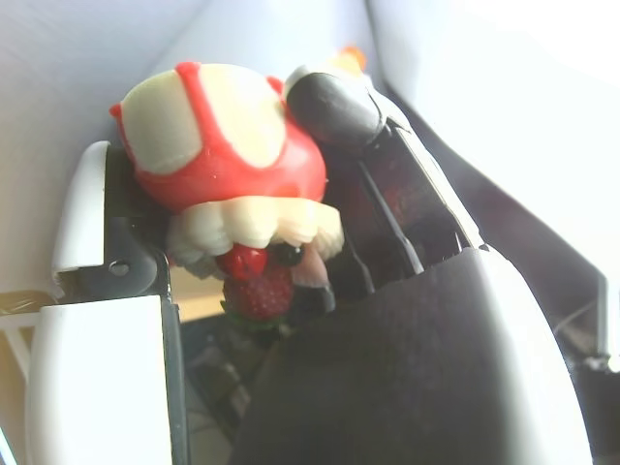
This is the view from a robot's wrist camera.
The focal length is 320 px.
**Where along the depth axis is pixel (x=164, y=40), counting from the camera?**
about 26.5 centimetres

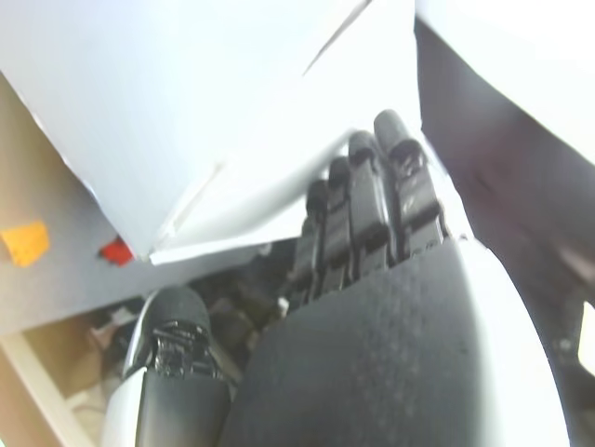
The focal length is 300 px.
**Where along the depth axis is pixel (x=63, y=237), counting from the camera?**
about 31.5 centimetres

